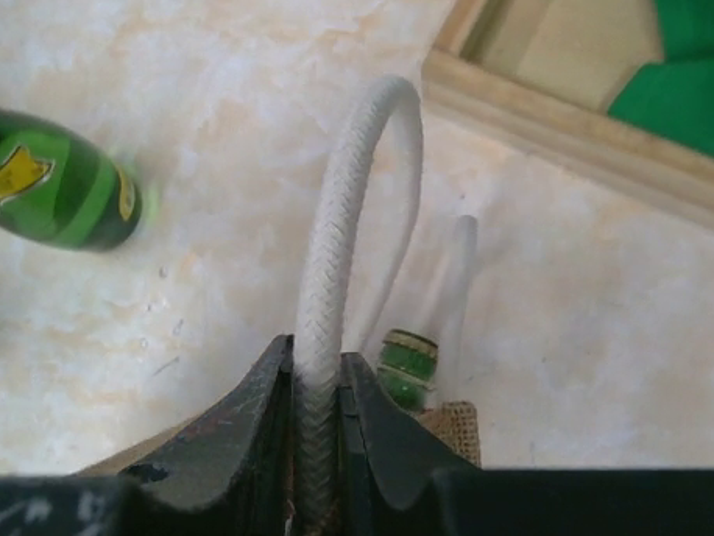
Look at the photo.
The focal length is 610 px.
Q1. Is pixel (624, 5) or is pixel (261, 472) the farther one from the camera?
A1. pixel (624, 5)

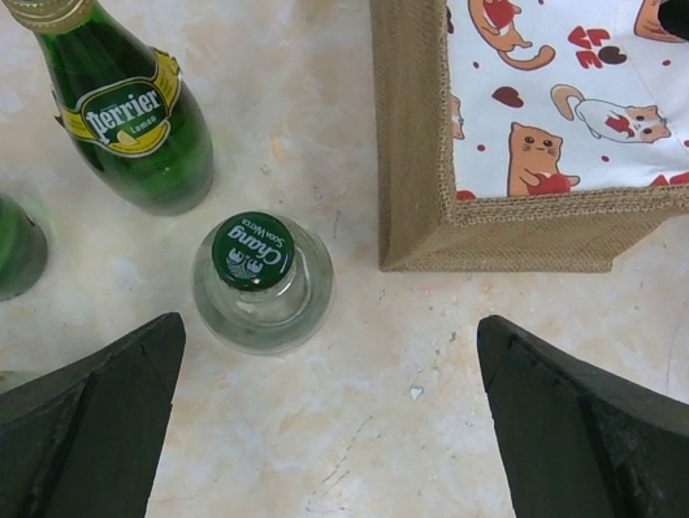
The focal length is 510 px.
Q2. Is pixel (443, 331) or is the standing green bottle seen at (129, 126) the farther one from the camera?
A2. pixel (443, 331)

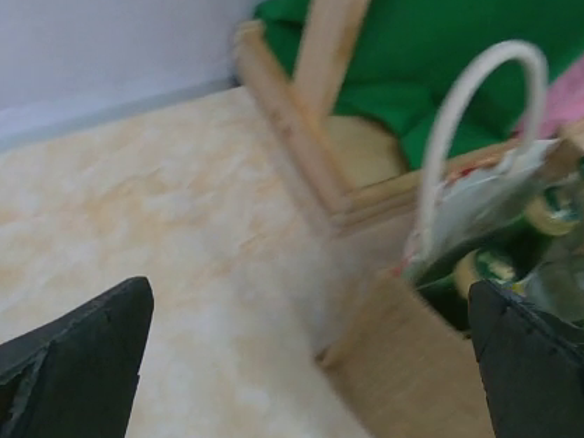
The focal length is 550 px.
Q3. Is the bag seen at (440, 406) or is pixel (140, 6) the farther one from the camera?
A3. pixel (140, 6)

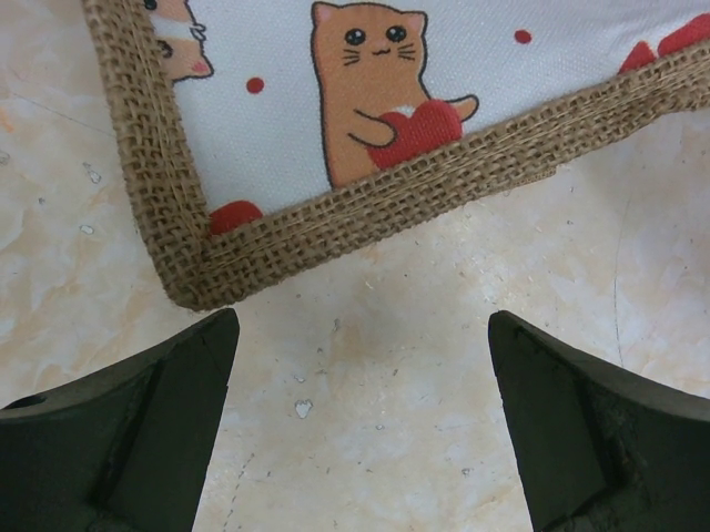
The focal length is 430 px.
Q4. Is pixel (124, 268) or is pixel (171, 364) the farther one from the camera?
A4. pixel (124, 268)

